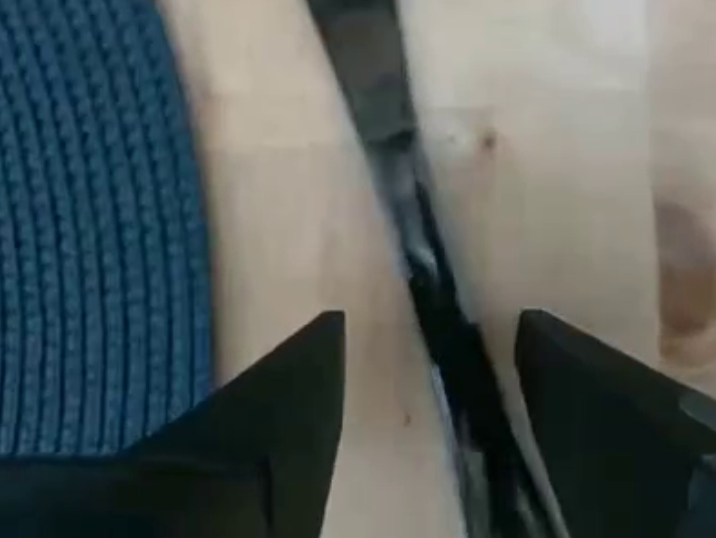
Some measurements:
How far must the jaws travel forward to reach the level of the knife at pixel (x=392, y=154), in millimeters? 14 mm
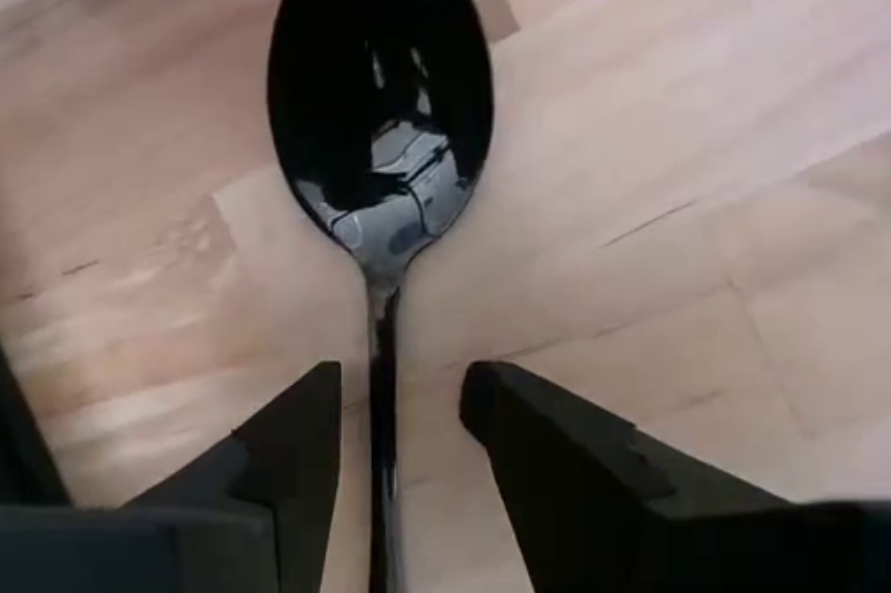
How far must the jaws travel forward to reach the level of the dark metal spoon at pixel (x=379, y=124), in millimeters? 11 mm
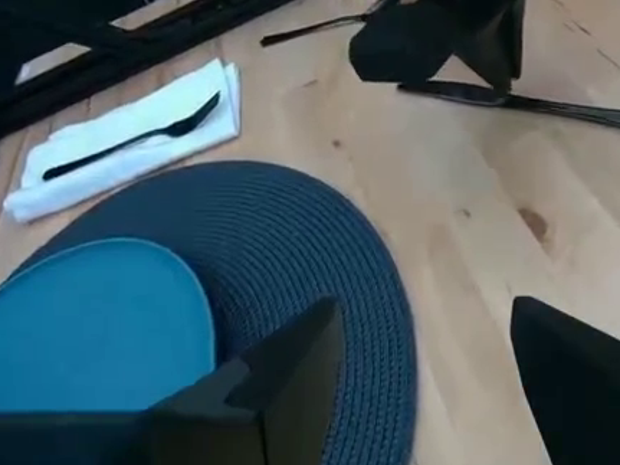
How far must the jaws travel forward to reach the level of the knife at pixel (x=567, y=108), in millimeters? 241 mm
